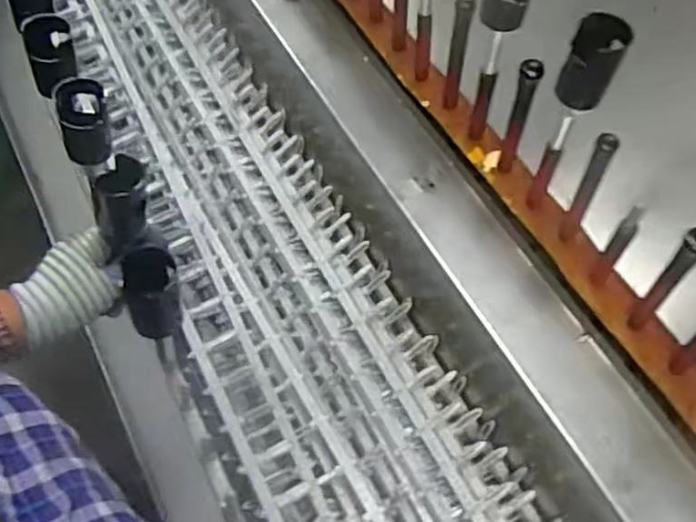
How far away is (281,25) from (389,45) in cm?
16.4

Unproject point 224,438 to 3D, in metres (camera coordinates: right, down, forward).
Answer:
(-0.124, 0.178, 0.725)

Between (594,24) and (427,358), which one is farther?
(427,358)

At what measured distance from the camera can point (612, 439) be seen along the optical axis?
627 millimetres

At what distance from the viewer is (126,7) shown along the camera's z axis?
108.0cm

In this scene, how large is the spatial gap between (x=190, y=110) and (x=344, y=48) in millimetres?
240

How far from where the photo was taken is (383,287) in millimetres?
835

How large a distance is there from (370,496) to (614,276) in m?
0.319

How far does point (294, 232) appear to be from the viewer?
876mm

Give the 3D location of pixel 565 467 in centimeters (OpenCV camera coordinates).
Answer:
(21.3, 20.3, 71.4)

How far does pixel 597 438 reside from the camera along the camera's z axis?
2.060ft

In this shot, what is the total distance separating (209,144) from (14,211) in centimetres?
114.2

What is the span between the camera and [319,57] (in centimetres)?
88.4

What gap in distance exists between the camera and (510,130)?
2.444 feet

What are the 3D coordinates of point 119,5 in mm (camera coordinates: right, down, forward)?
(-347, -389, 1085)

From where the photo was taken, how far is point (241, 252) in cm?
88.2

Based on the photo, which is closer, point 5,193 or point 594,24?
point 594,24

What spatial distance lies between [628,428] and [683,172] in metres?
0.332

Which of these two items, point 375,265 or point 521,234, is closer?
point 521,234

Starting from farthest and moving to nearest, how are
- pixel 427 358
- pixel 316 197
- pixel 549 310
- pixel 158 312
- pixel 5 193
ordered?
pixel 5 193, pixel 316 197, pixel 427 358, pixel 549 310, pixel 158 312

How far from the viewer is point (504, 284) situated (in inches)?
28.32

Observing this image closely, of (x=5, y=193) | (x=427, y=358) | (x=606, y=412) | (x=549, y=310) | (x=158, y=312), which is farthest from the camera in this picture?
(x=5, y=193)

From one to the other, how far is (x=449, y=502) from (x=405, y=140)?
38.5 cm
